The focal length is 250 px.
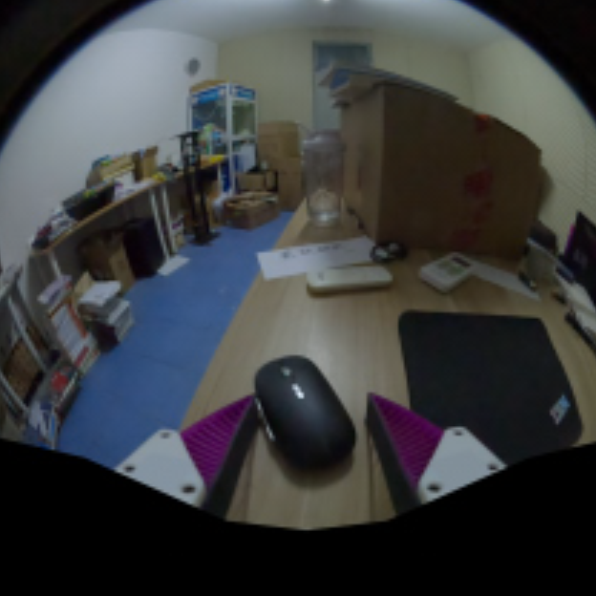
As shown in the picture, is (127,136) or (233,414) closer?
(233,414)

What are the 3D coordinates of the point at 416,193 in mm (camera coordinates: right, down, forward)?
(205, -184, 375)

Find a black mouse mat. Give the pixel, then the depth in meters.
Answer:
(488, 373), 0.193 meters

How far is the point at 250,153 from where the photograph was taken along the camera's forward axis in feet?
9.73

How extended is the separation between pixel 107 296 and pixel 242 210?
1.72 metres

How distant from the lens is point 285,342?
25.9 cm

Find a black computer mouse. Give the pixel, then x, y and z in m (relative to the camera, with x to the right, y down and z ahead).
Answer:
[302, 408], at (0.002, 0.075, 0.159)

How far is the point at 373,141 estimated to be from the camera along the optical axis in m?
0.37

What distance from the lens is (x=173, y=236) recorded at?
2.14m

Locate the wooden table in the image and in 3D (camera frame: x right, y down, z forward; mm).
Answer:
(345, 322), at (54, 28, 282)

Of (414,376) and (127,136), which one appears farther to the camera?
(127,136)

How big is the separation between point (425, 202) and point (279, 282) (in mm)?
294

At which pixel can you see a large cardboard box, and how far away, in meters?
(439, 161), 0.331 meters

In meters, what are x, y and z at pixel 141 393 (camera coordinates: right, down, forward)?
(-0.760, 0.456, 0.969)

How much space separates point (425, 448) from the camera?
0.09 metres

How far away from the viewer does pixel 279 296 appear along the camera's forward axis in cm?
32.7

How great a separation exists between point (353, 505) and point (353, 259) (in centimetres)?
35.4

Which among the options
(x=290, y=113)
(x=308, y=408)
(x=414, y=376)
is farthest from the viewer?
(x=290, y=113)

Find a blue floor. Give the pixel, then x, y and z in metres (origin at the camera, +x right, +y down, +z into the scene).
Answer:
[164, 322], at (-0.834, 0.147, 1.406)

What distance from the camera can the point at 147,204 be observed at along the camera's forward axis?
84.22 inches

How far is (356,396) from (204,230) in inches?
99.71

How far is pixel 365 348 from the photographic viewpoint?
0.25 m
